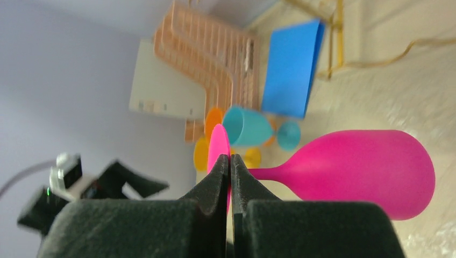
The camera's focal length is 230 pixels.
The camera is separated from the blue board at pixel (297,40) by 55.9 cm.
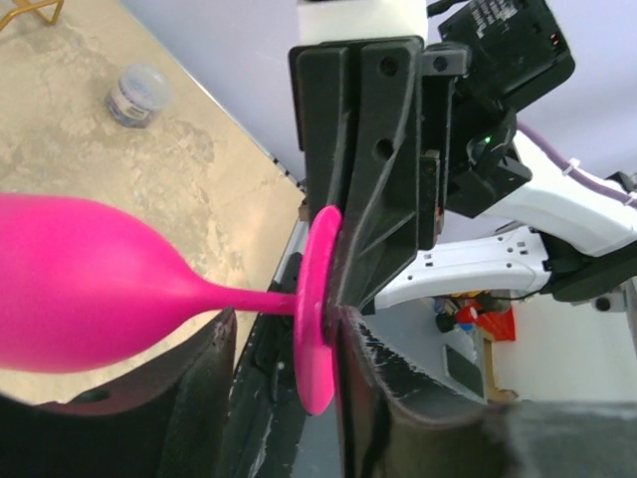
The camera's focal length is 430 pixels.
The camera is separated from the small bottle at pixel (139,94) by 49.9 cm.
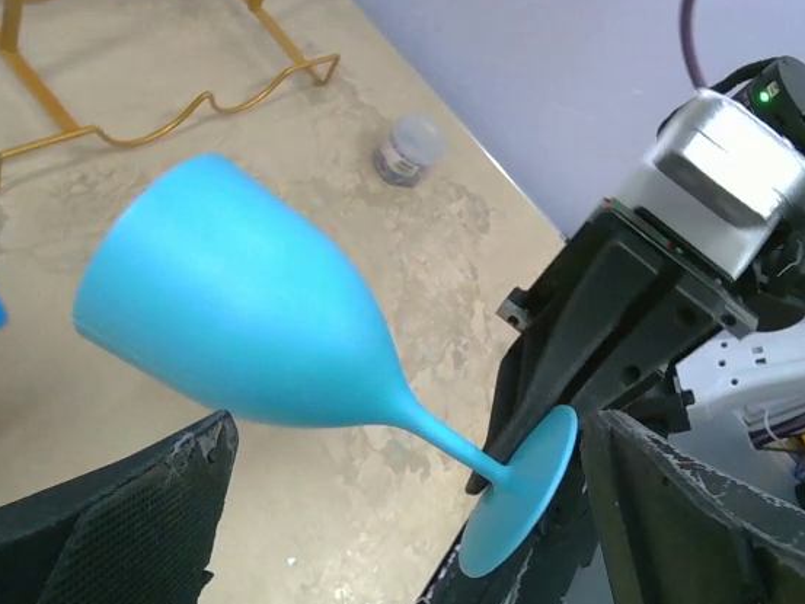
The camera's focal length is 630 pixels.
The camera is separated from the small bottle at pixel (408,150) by 64.0 cm.
